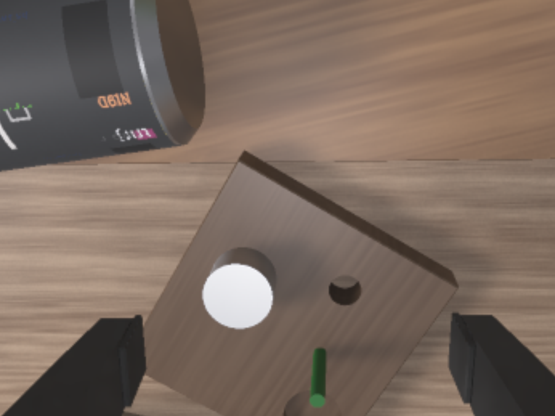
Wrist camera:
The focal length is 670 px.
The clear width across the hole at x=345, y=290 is 1.1 cm.
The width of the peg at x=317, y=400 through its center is 0.4 cm.
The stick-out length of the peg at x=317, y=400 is 2.8 cm.
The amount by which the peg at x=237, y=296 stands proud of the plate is 1.5 cm.
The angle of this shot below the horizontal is 72 deg.
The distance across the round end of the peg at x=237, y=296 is 2.1 cm.
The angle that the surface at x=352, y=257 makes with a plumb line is 90 deg.
